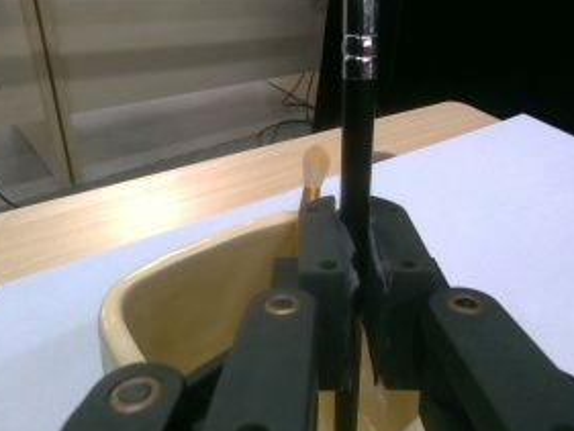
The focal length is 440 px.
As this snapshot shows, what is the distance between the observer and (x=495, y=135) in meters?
0.500

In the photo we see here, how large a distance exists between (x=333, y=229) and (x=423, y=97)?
1370mm

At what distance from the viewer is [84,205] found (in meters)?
0.349

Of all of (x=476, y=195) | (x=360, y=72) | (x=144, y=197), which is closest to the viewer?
(x=360, y=72)

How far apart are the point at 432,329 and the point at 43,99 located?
138.1 cm

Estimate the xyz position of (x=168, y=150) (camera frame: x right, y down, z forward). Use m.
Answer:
(-0.427, -0.238, 1.617)

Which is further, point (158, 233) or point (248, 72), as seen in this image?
point (248, 72)

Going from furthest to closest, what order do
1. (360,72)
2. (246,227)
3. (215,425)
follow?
(246,227), (360,72), (215,425)

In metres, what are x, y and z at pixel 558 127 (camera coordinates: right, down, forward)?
(0.643, -0.208, 1.008)

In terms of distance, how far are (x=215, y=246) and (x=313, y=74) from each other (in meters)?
1.908

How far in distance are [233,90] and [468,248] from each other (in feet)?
5.310

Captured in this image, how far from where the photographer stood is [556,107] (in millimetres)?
1000

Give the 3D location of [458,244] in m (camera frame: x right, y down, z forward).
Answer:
(0.131, 0.022, 0.331)

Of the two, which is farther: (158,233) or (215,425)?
(158,233)

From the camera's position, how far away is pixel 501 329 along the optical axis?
0.064m

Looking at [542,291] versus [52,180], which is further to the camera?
[52,180]

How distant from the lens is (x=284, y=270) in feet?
0.293

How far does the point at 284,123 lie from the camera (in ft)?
6.422

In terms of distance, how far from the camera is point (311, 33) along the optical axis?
68.74 inches

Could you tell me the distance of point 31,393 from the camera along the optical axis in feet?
0.675

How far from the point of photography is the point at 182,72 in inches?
57.89

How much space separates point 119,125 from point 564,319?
149.0cm

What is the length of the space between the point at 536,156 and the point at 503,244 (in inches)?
7.47
